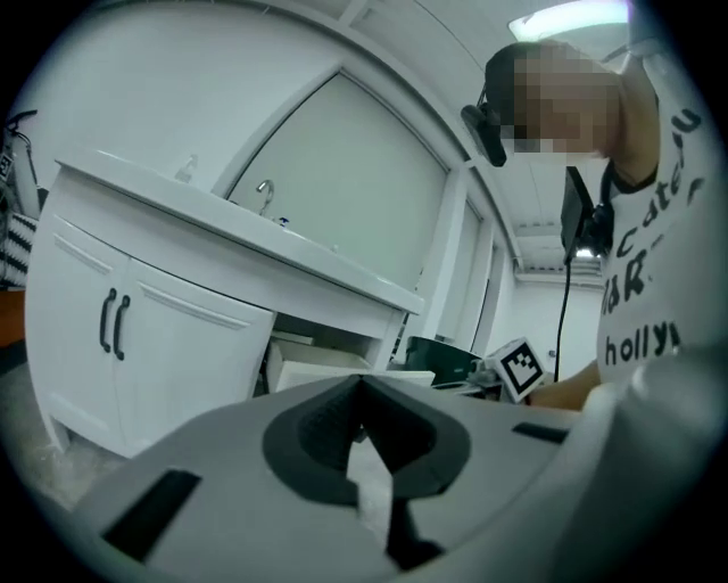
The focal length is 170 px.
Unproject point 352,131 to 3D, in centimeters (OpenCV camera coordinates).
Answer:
(-8.5, -120.7, 101.9)

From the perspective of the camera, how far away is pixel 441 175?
163.8cm

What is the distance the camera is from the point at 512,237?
2347 millimetres

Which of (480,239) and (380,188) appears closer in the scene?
(380,188)

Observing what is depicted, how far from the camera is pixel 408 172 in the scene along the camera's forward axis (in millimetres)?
1357

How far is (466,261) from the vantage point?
2.04m

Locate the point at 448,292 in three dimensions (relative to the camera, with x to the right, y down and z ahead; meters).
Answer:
(0.973, 0.009, 1.840)

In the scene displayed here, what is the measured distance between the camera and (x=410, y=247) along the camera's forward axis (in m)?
1.44

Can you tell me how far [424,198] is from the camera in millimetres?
1500

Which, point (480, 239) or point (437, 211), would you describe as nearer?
point (437, 211)

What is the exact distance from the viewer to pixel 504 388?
0.506 ft

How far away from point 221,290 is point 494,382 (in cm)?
43.6

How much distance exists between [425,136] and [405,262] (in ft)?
4.58

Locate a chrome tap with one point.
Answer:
(265, 190)

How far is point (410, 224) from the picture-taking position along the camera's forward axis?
141.6cm

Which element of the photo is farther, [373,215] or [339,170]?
[373,215]

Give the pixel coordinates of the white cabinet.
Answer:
(149, 319)

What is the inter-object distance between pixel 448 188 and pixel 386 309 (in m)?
1.88

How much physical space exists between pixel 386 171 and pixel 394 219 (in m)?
0.41
